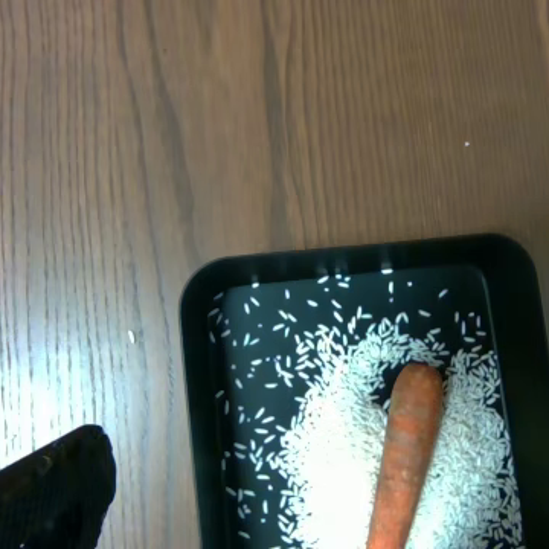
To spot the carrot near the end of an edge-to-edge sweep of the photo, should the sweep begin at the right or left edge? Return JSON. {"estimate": "left"}
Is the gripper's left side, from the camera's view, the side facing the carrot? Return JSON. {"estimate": "no"}
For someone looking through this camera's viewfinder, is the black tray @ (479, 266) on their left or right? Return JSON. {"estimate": "right"}
